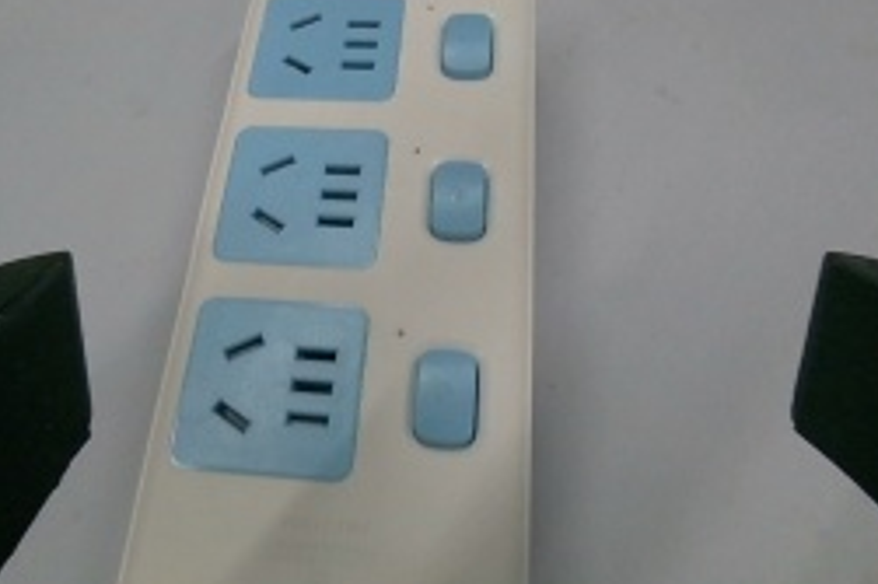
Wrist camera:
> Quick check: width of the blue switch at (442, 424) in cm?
1.2 cm
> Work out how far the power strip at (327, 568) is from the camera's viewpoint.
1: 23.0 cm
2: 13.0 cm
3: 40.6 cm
2
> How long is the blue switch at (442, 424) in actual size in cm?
1.8 cm
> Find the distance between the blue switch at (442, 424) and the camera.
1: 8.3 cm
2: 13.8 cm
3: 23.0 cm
2
